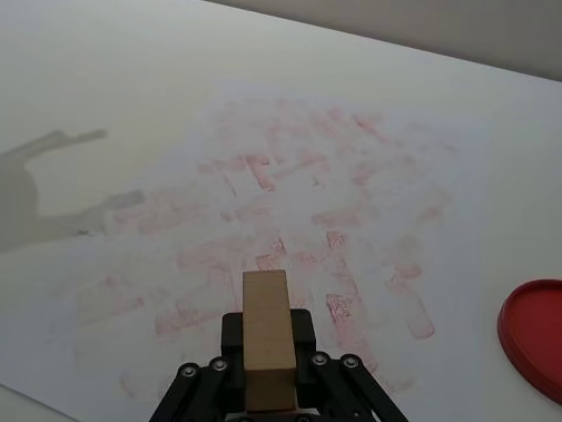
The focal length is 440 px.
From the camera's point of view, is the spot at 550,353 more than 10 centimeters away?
Yes.
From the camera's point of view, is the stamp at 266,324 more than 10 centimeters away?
Yes.
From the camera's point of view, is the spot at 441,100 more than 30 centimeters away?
Yes.
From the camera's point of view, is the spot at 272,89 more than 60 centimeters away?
No.
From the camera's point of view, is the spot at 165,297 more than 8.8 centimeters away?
Yes.
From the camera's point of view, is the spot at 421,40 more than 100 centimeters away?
No.
